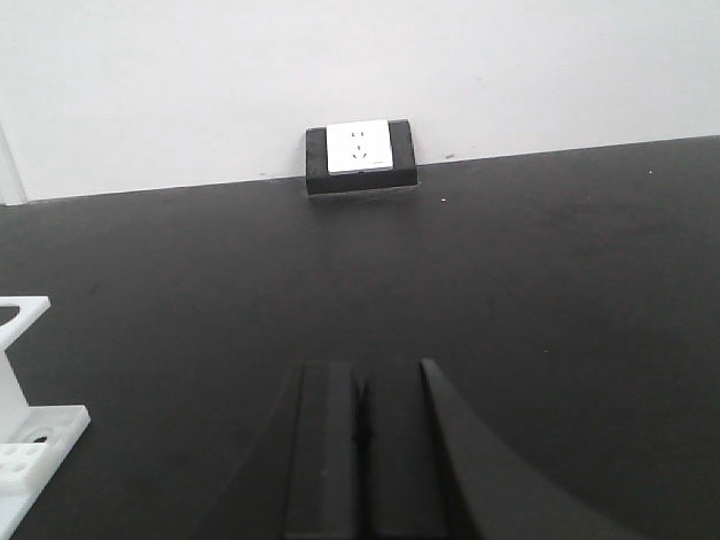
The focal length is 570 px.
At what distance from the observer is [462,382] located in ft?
1.24

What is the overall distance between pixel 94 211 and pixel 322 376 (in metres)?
0.75

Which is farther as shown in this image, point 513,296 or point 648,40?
point 648,40

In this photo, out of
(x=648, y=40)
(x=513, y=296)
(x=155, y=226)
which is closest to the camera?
(x=513, y=296)

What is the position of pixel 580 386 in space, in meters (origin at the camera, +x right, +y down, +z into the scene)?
(0.141, 0.075, 0.365)

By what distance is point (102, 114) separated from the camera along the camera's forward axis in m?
0.78

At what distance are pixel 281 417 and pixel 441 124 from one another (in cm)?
75.1

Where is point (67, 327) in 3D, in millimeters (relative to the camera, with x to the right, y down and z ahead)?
(-255, 50, 495)

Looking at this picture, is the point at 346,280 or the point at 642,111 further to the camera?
the point at 642,111

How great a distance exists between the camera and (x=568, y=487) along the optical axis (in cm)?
29.8

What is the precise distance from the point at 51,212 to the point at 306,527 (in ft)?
2.71

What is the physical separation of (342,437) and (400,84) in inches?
29.14

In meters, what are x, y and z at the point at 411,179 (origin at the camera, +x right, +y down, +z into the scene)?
(0.067, -0.120, 0.739)

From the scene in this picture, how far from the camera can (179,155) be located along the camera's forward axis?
31.85 inches

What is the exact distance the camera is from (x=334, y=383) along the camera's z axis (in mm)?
102

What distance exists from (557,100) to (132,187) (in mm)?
624

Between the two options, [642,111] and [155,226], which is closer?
[155,226]

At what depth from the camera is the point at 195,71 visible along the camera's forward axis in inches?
29.74

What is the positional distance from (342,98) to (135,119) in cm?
29.0

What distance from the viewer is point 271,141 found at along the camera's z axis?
2.635ft

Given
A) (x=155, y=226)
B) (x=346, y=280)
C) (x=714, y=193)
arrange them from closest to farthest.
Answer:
(x=346, y=280), (x=714, y=193), (x=155, y=226)

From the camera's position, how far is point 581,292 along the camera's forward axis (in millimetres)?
465

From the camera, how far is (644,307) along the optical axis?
438 millimetres
